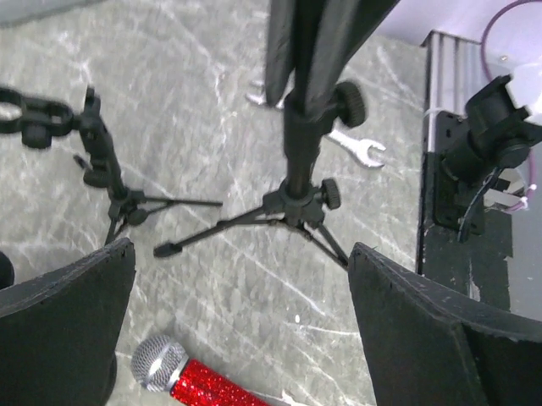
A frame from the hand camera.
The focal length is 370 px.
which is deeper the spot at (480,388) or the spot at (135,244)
The spot at (135,244)
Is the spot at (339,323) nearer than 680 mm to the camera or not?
Yes
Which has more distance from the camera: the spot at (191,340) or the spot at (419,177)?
The spot at (419,177)
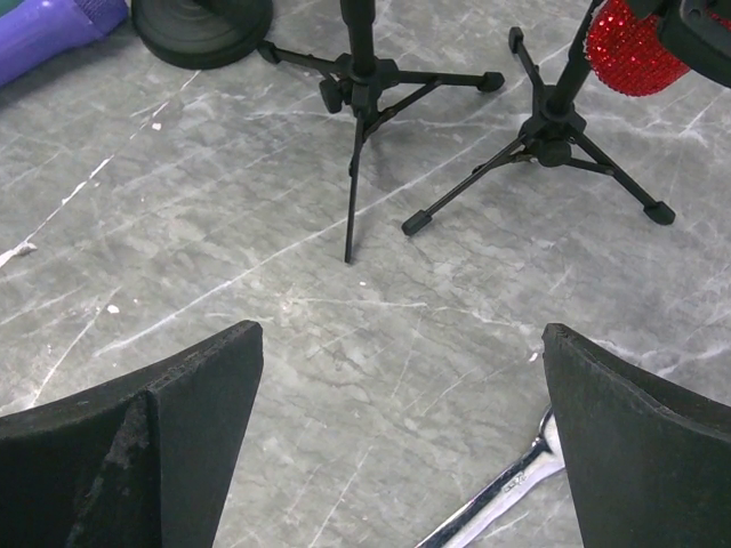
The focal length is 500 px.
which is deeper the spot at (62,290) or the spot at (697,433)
The spot at (62,290)
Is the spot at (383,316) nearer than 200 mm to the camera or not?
No
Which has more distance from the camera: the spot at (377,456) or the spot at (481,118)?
The spot at (481,118)
